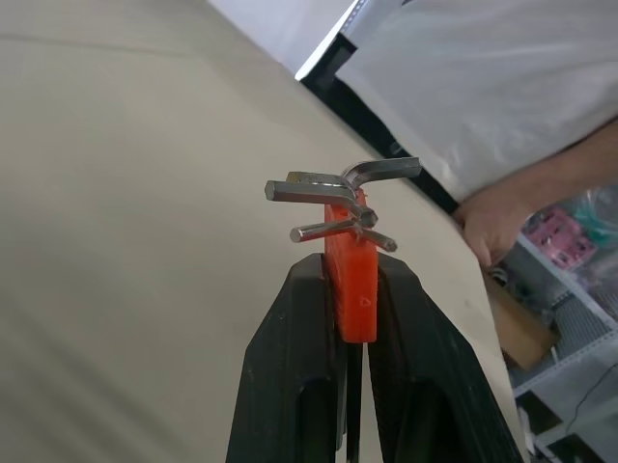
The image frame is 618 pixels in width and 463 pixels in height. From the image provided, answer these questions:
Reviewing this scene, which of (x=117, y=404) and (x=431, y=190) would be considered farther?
(x=431, y=190)

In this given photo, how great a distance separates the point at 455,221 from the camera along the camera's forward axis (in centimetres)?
61.3

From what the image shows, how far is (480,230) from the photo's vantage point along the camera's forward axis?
55.2 centimetres

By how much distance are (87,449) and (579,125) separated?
0.62m

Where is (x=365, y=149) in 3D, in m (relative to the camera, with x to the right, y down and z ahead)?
(0.091, -0.133, 0.611)

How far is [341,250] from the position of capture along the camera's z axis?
0.07m

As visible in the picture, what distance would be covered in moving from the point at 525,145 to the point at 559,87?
82mm

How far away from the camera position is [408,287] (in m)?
0.07

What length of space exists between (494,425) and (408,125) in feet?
1.97

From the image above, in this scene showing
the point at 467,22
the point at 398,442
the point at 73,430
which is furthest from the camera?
the point at 467,22

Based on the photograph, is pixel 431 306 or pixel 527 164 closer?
pixel 431 306

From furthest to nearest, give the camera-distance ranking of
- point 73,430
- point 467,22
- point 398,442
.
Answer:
1. point 467,22
2. point 73,430
3. point 398,442

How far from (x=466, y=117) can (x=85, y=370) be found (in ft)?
1.90

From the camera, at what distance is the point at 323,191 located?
79 mm

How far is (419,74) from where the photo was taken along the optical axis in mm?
586

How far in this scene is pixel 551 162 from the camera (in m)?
0.52

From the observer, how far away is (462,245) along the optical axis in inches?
21.77

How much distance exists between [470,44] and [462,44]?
0.48 inches

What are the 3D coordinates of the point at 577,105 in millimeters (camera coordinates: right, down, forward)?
(360, -171, 502)

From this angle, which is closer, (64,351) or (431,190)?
(64,351)

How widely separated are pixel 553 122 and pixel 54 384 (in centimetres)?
60.5

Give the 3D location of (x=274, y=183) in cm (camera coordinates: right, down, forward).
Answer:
(-0.7, -1.0, 7.6)

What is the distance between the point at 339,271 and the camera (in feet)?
0.24
